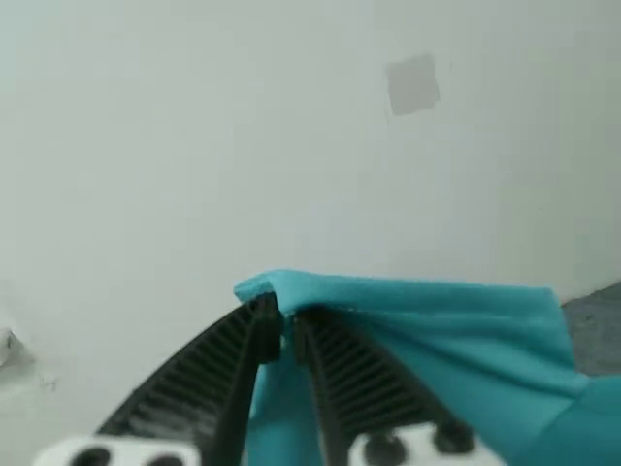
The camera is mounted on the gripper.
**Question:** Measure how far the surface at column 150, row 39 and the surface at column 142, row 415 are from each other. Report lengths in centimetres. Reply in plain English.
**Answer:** The distance from the surface at column 150, row 39 to the surface at column 142, row 415 is 39.8 cm.

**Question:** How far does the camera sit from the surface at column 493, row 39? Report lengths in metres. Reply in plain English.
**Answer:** The range from the camera to the surface at column 493, row 39 is 0.452 m.

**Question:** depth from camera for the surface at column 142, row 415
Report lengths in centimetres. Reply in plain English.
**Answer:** In this image, the depth of the surface at column 142, row 415 is roughly 8.7 cm.

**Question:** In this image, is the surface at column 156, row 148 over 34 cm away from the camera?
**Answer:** Yes

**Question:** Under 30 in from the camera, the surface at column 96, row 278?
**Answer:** Yes

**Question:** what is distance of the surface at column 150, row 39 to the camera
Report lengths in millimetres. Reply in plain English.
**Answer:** The surface at column 150, row 39 lies at roughly 407 mm from the camera.

